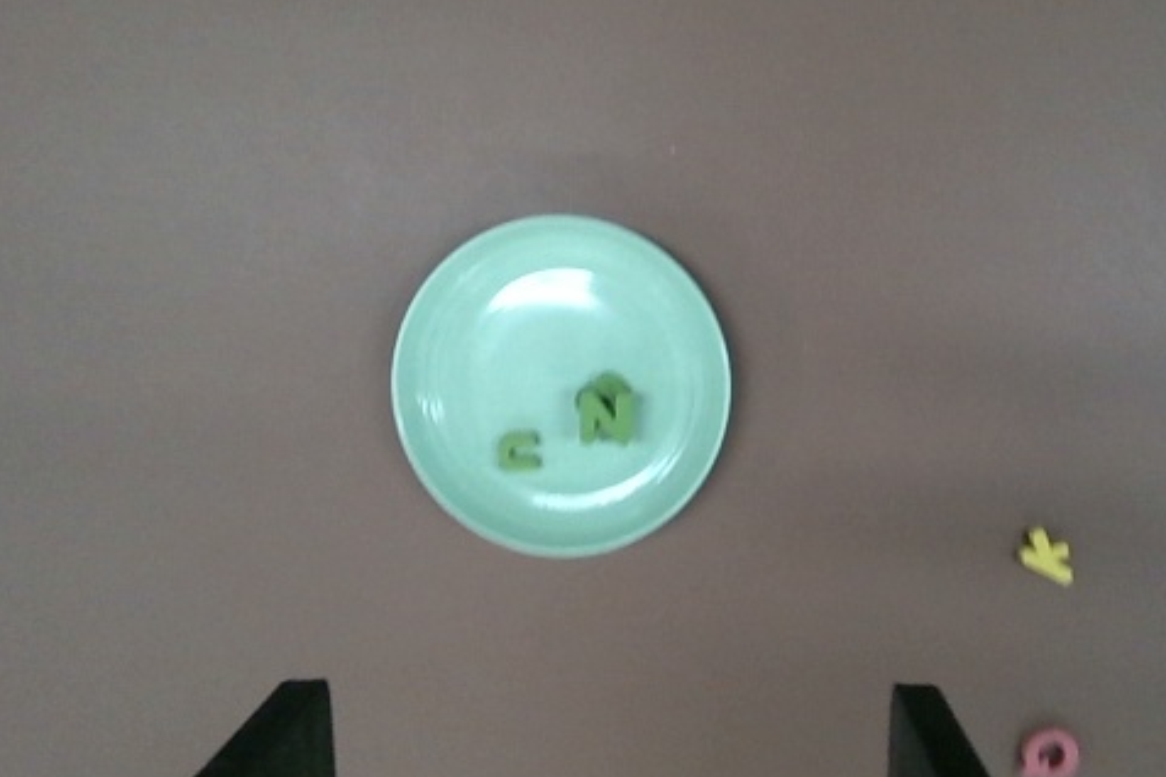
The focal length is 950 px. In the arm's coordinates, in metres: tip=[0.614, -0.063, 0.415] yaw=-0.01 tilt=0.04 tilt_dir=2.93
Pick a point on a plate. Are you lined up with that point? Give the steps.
Plate: at (556, 306)
Spot straight below the gripper: (680, 428)
Error right in the picture ~ -0.073 m
Error up in the picture ~ 0.074 m
Picture right, in the arm's axes = (cos(yaw), sin(yaw)) = (cos(-0.01), sin(-0.01)) = (1.000, -0.010)
Picture up, in the arm's axes = (-sin(yaw), cos(yaw)) = (0.010, 1.000)
Move = error right * picture right + error up * picture up = -0.073 * (1.000, -0.010) + 0.074 * (0.010, 1.000) = (-0.072, 0.075) m
New position = tip + move = (0.614, -0.063) + (-0.072, 0.075) = (0.542, 0.012) m
Distance to move = sqrt((-0.072)**2 + 0.075**2) = 0.104 m
Lined up (within 0.02 m)? 0.104 >= 0.02, so no
